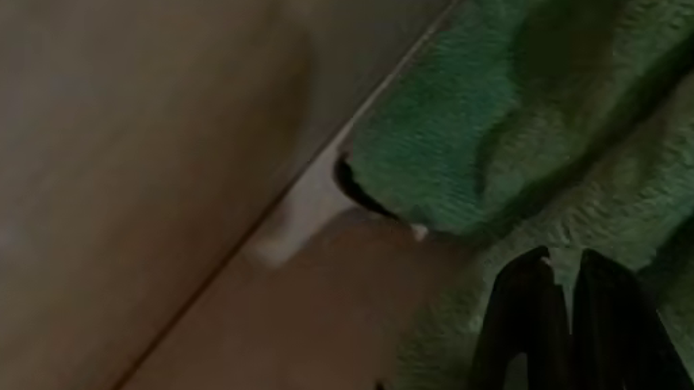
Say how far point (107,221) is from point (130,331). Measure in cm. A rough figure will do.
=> roughly 6 cm
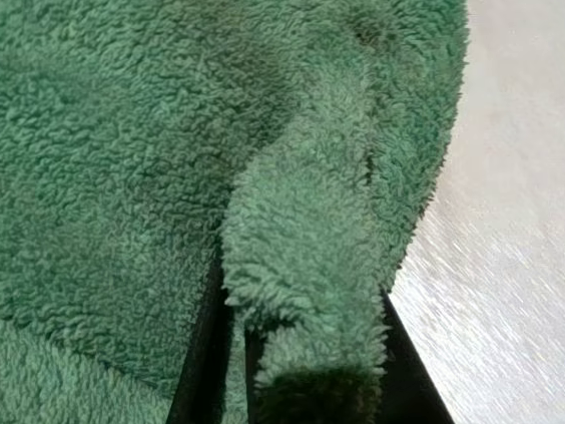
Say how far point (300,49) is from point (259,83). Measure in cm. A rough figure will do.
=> roughly 1 cm
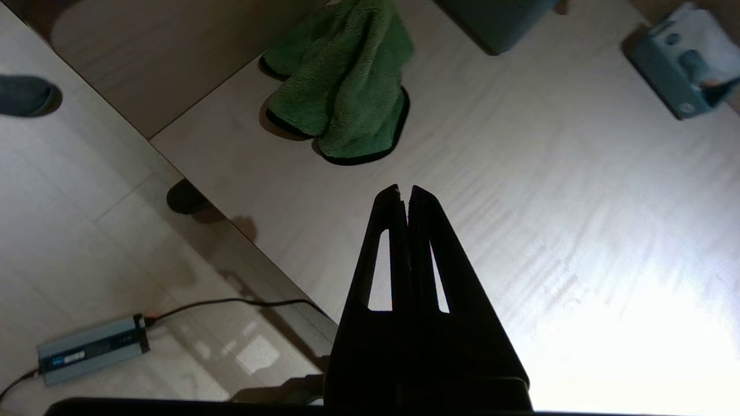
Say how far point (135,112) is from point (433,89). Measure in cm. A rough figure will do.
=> roughly 27 cm
